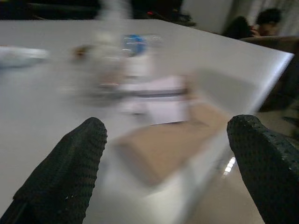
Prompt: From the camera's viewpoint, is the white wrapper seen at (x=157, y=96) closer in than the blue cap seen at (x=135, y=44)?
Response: Yes

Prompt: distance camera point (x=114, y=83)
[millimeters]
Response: 256 millimeters.

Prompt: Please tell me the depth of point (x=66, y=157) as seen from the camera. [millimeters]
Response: Close to 65 millimeters.

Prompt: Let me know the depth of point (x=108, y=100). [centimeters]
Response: About 25.0 centimeters from the camera.

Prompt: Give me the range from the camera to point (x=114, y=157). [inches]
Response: Looks like 6.8 inches.

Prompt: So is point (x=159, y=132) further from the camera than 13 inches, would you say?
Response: No

